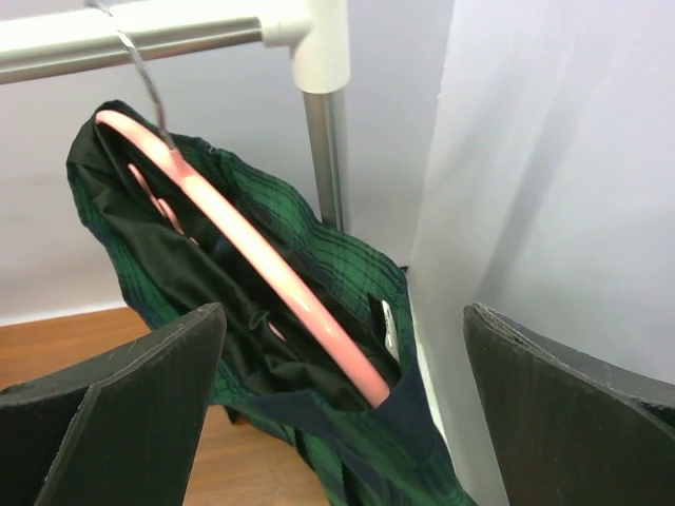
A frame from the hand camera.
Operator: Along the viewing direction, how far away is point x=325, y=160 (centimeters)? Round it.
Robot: 22 cm
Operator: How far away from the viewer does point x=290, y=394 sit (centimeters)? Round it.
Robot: 19 cm
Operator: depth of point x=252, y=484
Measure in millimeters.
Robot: 552 mm
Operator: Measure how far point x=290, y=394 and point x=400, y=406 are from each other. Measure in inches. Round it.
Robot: 2 in
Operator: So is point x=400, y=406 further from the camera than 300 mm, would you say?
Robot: no
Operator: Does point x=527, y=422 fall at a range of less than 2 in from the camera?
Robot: no
